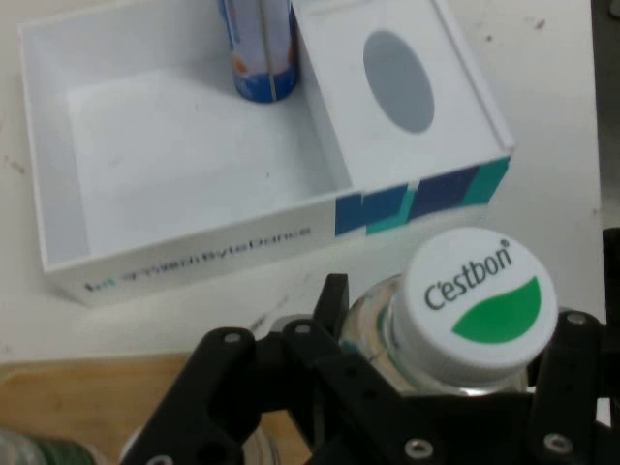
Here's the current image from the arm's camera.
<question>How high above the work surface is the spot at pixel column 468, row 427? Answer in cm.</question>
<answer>about 28.6 cm</answer>
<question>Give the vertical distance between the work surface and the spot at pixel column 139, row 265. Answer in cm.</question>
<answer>about 5.6 cm</answer>
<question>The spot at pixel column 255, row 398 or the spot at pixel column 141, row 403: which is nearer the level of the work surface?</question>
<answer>the spot at pixel column 141, row 403</answer>
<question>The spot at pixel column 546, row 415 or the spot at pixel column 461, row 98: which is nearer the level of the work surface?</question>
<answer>the spot at pixel column 461, row 98</answer>
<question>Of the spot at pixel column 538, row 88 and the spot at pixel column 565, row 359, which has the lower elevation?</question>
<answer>the spot at pixel column 538, row 88</answer>
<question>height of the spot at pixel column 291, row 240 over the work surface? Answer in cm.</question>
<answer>about 3.1 cm</answer>
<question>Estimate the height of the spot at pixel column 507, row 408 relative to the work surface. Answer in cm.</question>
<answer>about 28.3 cm</answer>
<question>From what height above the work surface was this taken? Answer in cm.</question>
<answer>about 40.3 cm</answer>
